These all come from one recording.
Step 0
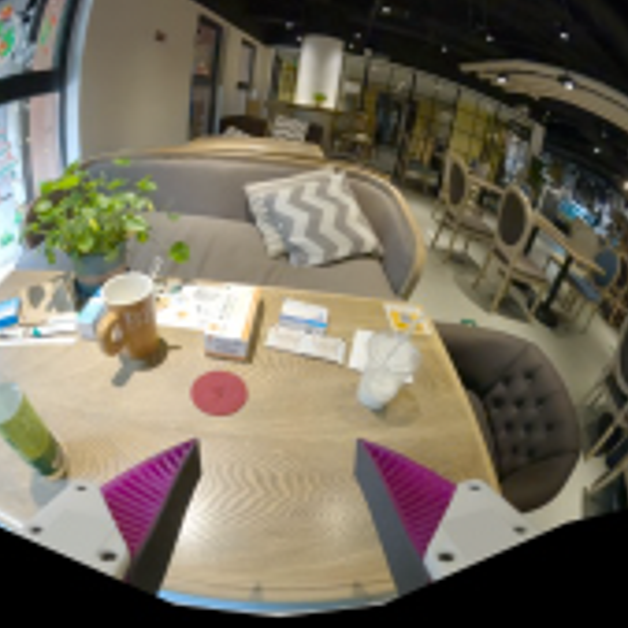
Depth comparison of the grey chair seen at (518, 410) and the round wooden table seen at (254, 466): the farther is the grey chair.
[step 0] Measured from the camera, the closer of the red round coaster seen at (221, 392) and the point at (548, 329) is the red round coaster seen at (221, 392).
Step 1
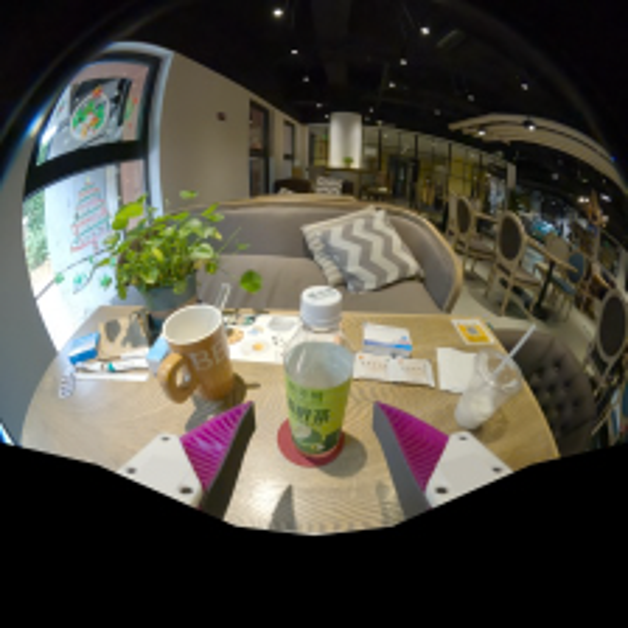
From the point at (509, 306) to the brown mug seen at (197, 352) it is 2930mm.
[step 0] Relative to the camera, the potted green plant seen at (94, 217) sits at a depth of 487mm.
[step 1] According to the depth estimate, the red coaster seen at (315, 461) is 269mm from the camera.
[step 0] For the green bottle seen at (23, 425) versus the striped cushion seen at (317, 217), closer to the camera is the green bottle.
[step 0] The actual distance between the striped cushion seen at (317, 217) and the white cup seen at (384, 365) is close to 972mm.
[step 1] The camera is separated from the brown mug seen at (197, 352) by 276mm.
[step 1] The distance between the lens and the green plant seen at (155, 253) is 355mm.
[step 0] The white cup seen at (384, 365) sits 458mm from the camera.
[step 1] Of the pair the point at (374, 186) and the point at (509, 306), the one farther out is the point at (374, 186).
